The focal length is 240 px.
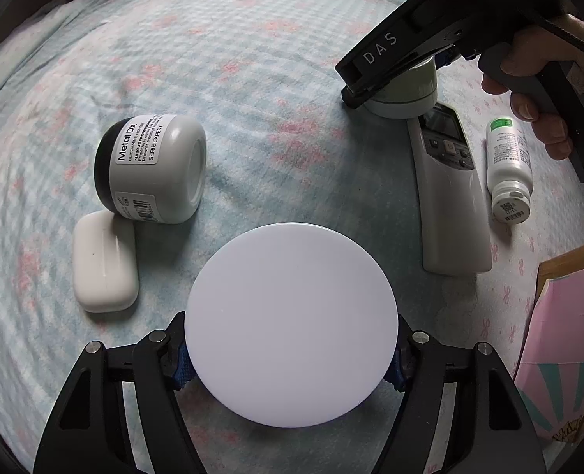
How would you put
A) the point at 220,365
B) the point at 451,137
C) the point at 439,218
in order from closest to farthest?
the point at 220,365, the point at 439,218, the point at 451,137

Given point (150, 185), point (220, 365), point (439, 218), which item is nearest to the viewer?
point (220, 365)

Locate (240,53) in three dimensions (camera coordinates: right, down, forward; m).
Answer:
(-0.047, -0.168, 0.169)

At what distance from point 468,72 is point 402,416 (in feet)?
1.370

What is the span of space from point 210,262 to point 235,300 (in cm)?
1.4

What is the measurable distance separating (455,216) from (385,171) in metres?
0.057

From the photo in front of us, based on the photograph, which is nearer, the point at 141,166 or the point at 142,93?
the point at 141,166

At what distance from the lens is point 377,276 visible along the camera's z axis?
73 mm

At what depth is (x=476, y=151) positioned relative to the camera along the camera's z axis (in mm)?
171

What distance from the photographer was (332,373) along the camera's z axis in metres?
0.063

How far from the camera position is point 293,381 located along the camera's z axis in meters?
0.062

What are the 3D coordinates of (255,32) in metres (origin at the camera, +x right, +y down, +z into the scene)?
(-0.038, -0.216, 0.183)

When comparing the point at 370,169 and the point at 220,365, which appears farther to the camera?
the point at 370,169

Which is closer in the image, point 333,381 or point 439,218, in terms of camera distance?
point 333,381

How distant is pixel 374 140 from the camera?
0.509ft

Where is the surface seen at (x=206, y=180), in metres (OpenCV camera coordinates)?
(-0.050, -0.033, 0.132)

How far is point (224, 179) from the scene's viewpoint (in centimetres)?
13.3

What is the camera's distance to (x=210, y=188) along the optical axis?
131 millimetres

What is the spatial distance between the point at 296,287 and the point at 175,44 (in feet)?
0.883

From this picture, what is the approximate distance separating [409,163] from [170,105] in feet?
0.601

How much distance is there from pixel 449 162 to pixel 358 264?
0.430ft

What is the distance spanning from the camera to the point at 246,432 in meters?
0.094

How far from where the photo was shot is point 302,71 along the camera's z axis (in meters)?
0.169
